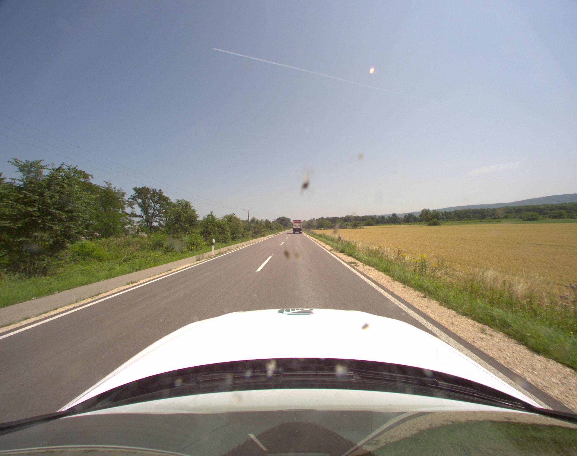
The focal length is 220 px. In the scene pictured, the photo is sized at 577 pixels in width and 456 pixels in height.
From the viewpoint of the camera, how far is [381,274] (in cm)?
721

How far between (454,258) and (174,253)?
19.1 metres

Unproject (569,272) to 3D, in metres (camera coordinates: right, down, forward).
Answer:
(11.26, 1.84, 8.76)

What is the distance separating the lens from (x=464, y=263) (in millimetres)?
11457

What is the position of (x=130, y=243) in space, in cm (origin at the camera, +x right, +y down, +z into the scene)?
(-2104, 207, 2795)

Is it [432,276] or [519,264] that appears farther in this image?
[519,264]

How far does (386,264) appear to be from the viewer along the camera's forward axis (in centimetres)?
965

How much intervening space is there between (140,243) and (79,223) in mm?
19636

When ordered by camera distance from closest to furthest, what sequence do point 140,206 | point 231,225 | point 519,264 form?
1. point 519,264
2. point 231,225
3. point 140,206

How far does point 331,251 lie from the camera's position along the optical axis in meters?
14.3

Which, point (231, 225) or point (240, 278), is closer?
point (240, 278)

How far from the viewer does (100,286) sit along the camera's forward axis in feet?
25.7

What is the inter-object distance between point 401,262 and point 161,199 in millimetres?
56027

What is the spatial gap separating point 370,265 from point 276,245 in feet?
38.9

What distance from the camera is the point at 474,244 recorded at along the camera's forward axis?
20890 mm

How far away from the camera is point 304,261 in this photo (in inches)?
384

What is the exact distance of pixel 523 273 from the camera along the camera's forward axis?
874 cm

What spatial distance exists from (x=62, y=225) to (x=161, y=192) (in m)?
46.6

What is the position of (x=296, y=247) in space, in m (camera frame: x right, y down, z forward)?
(0.31, 1.62, 17.13)

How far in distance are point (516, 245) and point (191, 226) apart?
3338cm

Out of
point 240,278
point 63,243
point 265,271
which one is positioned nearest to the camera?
point 240,278

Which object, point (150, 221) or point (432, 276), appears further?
point (150, 221)

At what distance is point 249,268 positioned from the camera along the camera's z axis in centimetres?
844
